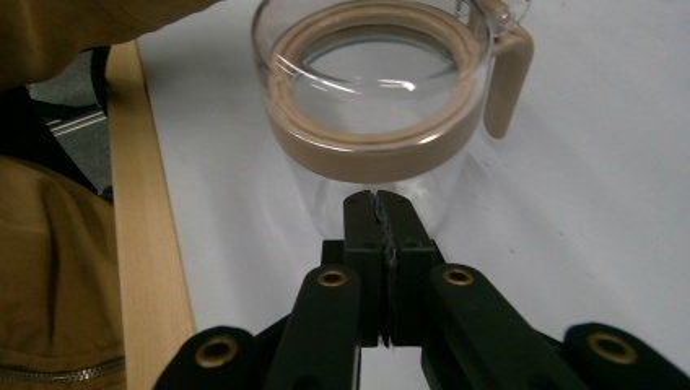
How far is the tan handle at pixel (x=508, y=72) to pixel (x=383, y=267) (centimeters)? Approximately 11.5cm.
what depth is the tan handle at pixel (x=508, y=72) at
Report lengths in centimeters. Approximately 14.7cm.
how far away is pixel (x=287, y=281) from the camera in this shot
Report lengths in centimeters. Approximately 18.1cm.
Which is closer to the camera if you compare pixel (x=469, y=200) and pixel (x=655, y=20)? Pixel (x=469, y=200).
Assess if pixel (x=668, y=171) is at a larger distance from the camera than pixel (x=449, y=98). Yes.
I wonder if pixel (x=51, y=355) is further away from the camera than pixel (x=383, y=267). Yes.
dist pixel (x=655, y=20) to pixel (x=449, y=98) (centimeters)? Approximately 25.0cm.
